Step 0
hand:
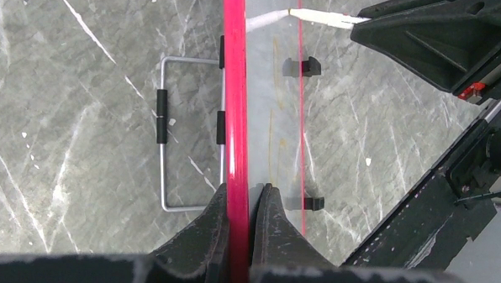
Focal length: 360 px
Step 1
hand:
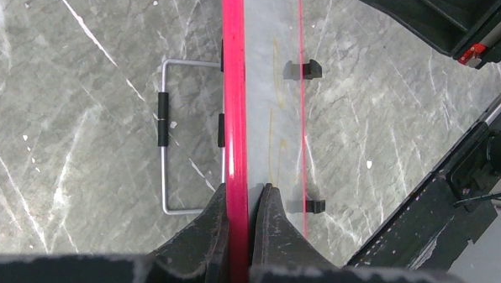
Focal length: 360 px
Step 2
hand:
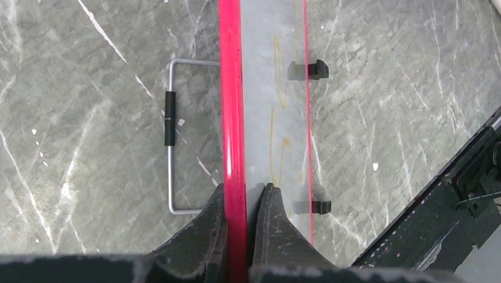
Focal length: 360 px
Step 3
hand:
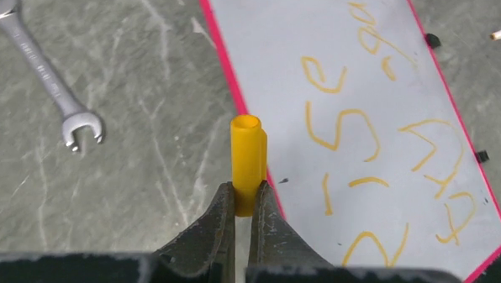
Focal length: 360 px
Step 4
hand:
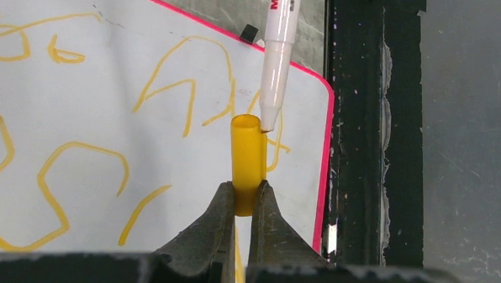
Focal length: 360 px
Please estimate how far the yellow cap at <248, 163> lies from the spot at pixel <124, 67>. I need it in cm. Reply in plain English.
They're about 18.8cm apart.
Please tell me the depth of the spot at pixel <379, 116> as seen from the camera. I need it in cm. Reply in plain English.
Somewhere near 40.9cm.
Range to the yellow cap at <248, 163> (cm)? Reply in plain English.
Looks like 13.2cm.
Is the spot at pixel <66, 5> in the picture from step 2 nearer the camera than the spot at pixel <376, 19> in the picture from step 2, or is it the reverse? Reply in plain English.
I'd say the spot at pixel <66, 5> in the picture from step 2.
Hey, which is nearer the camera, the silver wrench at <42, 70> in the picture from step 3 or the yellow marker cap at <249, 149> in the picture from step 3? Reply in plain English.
The yellow marker cap sits closer.
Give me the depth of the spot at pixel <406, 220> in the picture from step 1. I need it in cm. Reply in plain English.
I'd say 46.4cm.
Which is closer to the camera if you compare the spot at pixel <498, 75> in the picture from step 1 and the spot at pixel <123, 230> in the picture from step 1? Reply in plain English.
The closer one is the spot at pixel <123, 230> in the picture from step 1.
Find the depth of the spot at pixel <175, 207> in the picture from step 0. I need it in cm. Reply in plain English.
36.2cm or so.
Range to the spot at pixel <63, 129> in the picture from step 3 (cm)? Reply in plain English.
40.1cm or so.
